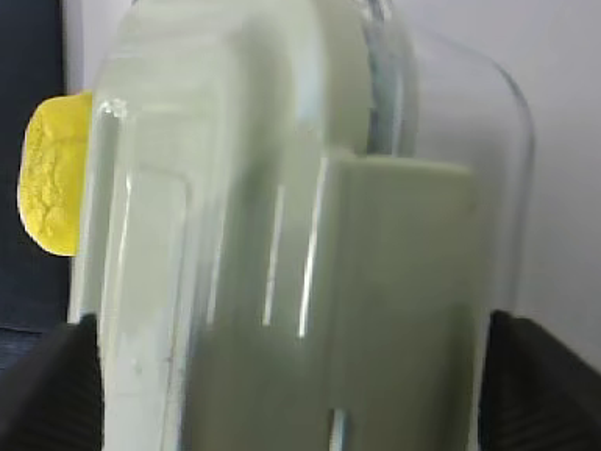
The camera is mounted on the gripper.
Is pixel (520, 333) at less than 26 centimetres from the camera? yes
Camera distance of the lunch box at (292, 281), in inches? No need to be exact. 4 inches
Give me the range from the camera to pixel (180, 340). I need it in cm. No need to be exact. 13 centimetres
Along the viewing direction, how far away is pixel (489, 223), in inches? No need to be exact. 6 inches
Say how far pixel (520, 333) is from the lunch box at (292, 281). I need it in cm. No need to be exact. 3 centimetres
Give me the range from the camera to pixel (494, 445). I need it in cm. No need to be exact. 11 centimetres
